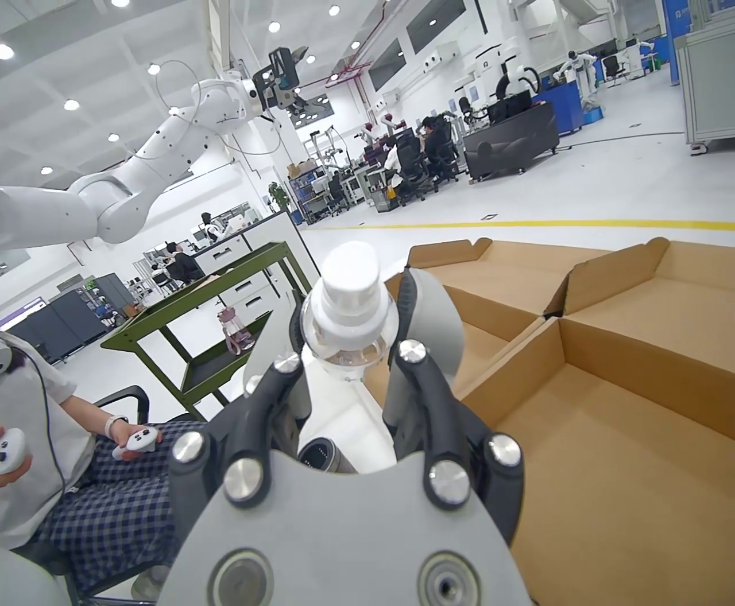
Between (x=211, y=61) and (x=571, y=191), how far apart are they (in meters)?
5.580

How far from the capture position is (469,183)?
150.63 inches

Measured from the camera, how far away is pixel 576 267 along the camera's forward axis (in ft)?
0.954

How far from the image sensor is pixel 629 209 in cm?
156.8

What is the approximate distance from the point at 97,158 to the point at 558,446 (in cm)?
775.1

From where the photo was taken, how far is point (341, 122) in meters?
6.168

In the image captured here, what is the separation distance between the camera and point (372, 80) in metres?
6.139

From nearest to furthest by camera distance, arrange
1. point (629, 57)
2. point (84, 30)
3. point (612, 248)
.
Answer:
1. point (612, 248)
2. point (84, 30)
3. point (629, 57)

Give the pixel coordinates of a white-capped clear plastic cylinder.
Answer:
(348, 287)

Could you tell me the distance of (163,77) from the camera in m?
4.154

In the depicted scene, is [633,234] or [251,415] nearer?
[251,415]

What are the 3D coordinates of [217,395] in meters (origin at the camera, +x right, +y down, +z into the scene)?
(-0.661, 0.492, 1.316)

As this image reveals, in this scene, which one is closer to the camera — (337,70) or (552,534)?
(552,534)

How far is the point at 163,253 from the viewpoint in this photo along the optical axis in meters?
5.659

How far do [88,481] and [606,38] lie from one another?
26.417ft

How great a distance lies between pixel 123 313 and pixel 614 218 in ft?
23.151

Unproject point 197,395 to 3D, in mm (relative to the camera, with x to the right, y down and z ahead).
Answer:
(-611, 398, 1063)

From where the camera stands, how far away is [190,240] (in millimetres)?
5871
